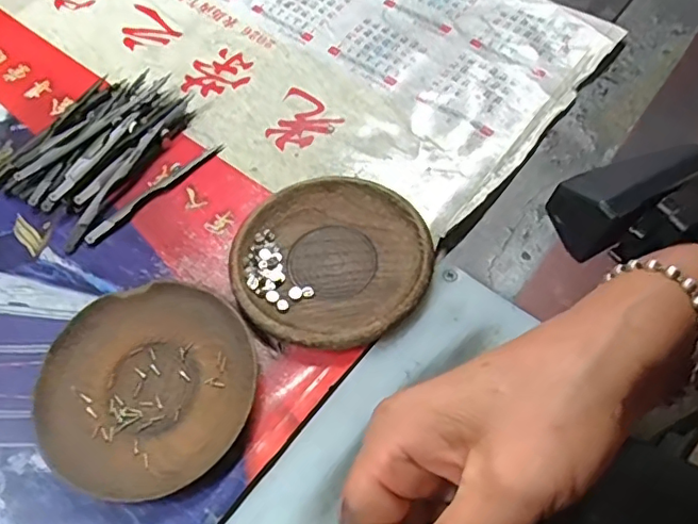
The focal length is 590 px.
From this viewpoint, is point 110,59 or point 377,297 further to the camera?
point 110,59

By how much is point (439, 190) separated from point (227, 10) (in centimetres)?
24.2

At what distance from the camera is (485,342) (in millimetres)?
327

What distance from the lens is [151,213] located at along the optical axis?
38.0 centimetres

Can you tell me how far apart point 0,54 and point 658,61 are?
0.500 meters

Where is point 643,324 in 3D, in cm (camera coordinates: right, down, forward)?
(10.0, 2.1, 20.5)

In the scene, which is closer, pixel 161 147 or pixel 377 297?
pixel 377 297

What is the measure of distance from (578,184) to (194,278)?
0.722 ft

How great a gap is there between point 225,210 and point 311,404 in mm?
140

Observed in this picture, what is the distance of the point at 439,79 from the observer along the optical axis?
0.434 metres

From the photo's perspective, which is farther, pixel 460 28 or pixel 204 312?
pixel 460 28

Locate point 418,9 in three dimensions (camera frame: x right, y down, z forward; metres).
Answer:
(0.055, -0.202, 0.474)

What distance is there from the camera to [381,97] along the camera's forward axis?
1.398 ft

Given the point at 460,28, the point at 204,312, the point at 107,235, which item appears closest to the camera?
the point at 204,312

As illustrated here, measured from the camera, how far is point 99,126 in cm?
39.3

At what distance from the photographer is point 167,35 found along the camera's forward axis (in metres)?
0.460

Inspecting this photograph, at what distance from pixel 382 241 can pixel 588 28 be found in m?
0.242

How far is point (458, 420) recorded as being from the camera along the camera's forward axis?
196 millimetres

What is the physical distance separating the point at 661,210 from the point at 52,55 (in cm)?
43.5

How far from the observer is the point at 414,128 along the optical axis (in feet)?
1.348

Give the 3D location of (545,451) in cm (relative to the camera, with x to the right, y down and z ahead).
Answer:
(5.9, 5.7, 18.1)

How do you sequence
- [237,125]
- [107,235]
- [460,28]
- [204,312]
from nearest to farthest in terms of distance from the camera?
[204,312] → [107,235] → [237,125] → [460,28]

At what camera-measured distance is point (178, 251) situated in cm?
36.5
